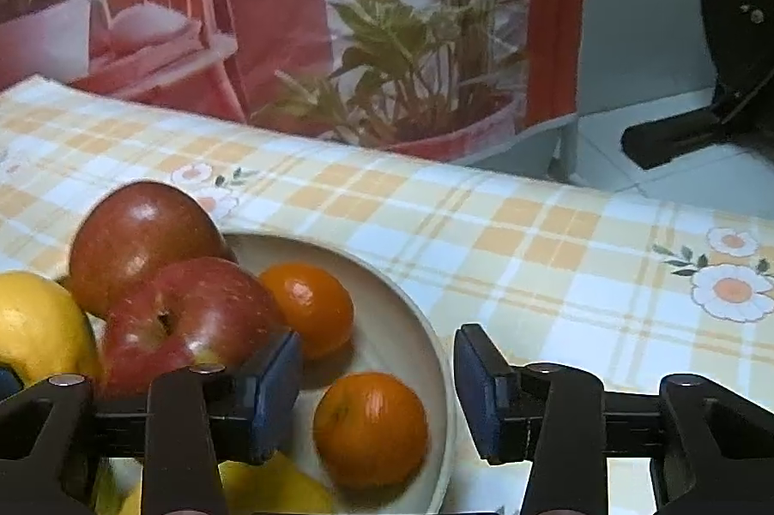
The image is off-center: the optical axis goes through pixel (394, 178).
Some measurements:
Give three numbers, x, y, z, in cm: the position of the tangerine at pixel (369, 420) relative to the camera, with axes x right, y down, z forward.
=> [-0.2, 6.5, 17.2]
